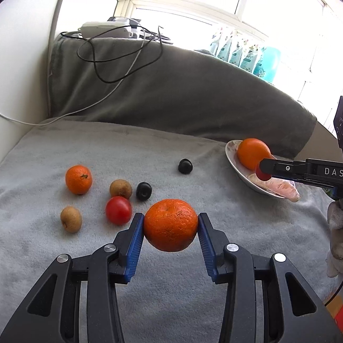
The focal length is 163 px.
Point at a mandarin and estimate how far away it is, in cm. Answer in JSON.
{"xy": [171, 225], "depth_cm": 9.9}
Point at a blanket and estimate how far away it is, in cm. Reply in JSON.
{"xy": [42, 250], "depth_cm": 11.4}
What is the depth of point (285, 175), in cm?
14.7
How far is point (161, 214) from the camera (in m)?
0.104
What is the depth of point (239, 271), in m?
0.058
